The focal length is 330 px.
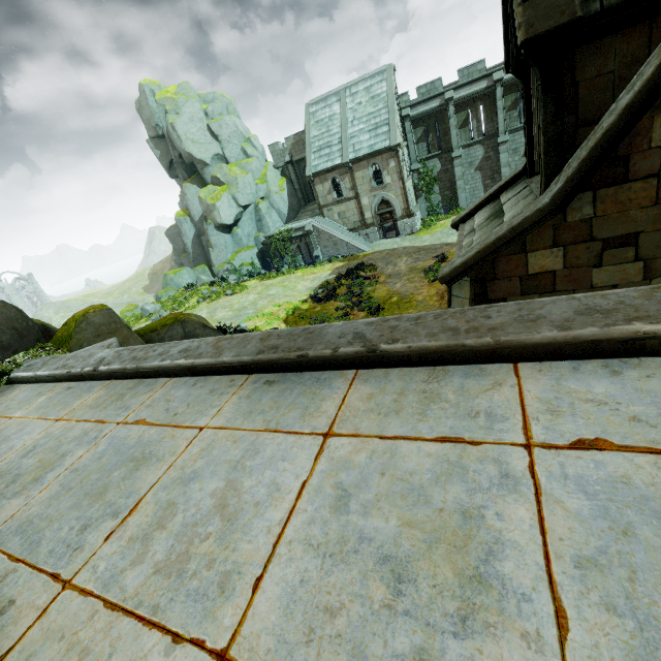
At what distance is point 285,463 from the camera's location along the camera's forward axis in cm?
235

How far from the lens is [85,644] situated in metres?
1.69

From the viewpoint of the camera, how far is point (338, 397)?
9.30 ft

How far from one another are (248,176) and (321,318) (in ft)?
71.6

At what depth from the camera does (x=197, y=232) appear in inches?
1515

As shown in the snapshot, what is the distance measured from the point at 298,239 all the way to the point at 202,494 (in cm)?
3144

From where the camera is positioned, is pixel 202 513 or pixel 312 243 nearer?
pixel 202 513

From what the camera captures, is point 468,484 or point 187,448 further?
point 187,448

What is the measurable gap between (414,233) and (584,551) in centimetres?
3102

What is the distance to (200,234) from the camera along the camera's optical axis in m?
38.6

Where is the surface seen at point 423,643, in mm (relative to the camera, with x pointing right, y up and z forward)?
(365, -1225, 1292)

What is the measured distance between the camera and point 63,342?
1002 centimetres

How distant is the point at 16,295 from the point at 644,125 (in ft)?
348

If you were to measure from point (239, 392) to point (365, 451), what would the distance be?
66.4 inches

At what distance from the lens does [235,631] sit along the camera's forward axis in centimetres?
153

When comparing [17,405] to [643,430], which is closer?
[643,430]

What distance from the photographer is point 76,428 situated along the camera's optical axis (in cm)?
387

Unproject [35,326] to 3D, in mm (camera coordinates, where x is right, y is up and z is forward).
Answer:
(-9466, 116, 10609)

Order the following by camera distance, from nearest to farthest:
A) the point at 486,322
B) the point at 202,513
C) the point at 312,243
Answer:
1. the point at 202,513
2. the point at 486,322
3. the point at 312,243

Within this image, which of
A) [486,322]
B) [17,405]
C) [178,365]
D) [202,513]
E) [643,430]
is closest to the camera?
[643,430]

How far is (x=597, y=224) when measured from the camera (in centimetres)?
547

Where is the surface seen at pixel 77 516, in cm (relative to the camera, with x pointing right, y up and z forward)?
(-194, -143, 254)

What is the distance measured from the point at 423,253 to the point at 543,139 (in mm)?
19658
